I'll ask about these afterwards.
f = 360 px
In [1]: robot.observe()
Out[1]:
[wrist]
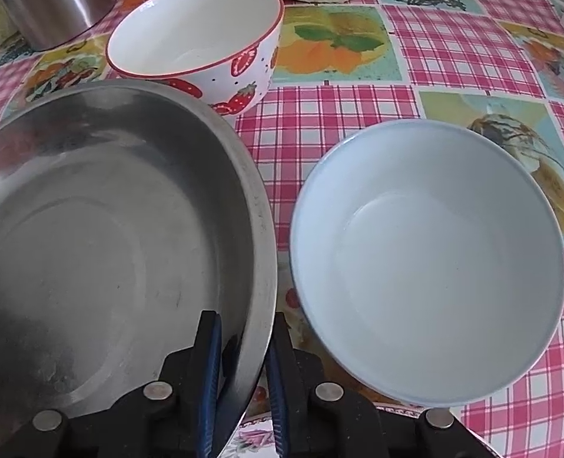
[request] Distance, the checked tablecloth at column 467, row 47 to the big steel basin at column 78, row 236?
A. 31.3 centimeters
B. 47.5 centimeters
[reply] A
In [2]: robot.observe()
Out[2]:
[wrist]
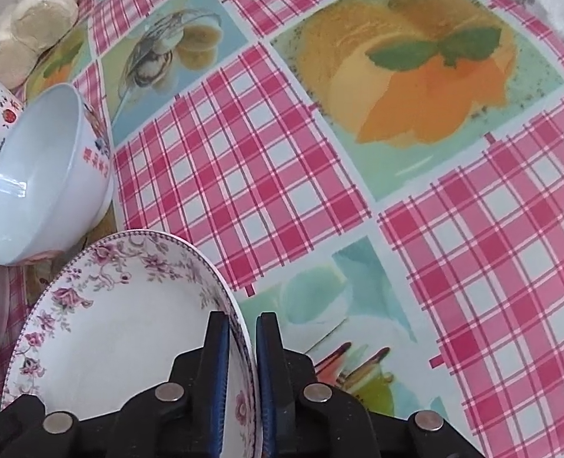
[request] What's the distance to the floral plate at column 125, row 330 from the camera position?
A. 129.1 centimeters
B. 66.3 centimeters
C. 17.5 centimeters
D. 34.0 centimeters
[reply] C
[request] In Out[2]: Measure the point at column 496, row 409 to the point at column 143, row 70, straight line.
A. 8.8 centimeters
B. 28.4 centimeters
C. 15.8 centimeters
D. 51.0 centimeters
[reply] B
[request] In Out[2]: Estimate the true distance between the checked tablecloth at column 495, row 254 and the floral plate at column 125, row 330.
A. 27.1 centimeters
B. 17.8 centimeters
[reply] B
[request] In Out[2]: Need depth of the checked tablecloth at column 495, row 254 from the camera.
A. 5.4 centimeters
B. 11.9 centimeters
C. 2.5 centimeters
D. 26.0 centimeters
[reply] B
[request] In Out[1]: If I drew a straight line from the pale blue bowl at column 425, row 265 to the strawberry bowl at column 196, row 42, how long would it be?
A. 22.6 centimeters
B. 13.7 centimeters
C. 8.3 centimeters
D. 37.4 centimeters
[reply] A
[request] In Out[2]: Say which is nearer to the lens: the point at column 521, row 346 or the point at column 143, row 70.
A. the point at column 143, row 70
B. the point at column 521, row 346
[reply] B
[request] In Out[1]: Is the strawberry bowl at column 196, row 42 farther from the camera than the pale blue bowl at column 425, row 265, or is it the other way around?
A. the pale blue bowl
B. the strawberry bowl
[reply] B
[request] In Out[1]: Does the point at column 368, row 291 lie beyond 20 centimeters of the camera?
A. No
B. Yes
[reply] A
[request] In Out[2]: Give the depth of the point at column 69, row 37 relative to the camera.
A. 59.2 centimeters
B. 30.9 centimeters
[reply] B
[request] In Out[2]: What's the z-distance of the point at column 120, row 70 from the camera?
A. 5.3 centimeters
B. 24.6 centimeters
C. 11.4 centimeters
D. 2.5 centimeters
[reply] B
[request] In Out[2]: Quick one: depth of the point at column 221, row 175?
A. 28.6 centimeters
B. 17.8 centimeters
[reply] B
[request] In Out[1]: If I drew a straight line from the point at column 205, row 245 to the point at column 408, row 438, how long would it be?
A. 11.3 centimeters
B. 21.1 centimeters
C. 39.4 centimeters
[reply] A
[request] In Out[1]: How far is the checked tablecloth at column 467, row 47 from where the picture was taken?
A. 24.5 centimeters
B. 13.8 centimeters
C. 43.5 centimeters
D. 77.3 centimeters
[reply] A
